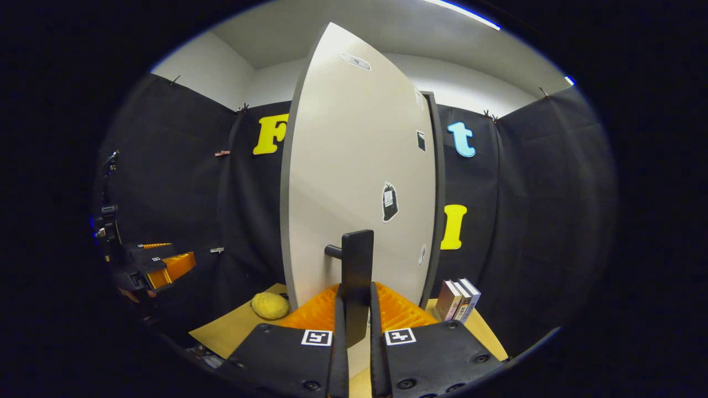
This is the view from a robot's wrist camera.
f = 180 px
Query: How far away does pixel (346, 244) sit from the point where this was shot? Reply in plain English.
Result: Estimated at 106 mm.
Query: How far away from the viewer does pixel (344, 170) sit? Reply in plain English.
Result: The depth is 151 mm.
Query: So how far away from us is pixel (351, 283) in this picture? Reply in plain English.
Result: 109 mm, roughly.
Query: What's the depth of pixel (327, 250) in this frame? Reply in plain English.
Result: 134 mm or so.
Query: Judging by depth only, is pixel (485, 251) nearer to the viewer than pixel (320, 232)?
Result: no
